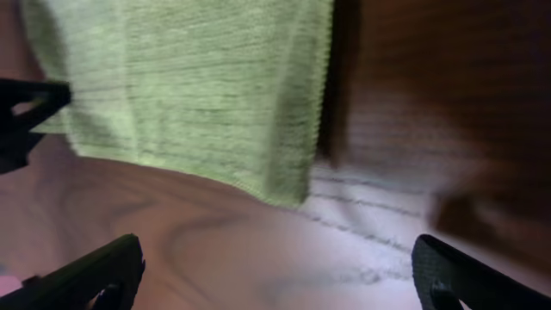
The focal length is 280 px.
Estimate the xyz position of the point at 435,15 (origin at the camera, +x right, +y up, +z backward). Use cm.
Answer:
(5.2, 4.4, -8.8)

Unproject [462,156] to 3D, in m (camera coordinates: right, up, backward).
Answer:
(0.063, -0.001, -0.092)

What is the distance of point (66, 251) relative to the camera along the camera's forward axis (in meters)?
0.356

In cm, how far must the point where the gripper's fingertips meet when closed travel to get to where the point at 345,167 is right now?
4.7

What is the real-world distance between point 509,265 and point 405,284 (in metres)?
0.036

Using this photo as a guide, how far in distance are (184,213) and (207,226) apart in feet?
0.070

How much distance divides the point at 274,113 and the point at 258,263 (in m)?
0.087

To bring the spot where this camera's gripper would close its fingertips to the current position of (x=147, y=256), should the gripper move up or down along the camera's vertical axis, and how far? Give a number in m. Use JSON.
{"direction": "down", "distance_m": 0.051}

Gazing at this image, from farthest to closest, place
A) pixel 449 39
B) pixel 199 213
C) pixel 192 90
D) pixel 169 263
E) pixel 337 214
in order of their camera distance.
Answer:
pixel 169 263 > pixel 199 213 > pixel 192 90 > pixel 337 214 > pixel 449 39

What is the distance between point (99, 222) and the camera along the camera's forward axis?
0.902 feet

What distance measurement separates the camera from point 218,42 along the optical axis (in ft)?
0.458

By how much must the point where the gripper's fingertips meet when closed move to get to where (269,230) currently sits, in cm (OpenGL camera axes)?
(-0.1, -0.6, -5.3)

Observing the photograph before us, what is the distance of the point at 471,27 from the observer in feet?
0.274

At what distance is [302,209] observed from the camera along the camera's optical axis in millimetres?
133

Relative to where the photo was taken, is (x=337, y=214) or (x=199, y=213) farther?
(x=199, y=213)

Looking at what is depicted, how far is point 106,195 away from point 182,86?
153 millimetres

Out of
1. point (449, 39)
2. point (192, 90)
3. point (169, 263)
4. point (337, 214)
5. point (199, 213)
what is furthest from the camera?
point (169, 263)

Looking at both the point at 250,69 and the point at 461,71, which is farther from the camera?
the point at 250,69

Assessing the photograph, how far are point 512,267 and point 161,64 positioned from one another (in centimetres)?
18.9

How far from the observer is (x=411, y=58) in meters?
0.094

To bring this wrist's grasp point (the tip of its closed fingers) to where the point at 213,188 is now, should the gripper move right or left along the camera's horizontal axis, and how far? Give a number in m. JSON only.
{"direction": "left", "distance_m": 0.035}

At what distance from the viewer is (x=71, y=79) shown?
0.241 meters

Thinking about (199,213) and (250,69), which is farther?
(199,213)

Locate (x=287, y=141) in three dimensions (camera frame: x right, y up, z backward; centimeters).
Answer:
(0.7, 0.5, -12.2)

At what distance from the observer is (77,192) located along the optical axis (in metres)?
0.291

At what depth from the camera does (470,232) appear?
0.095 meters

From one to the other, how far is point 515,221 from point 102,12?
0.826ft
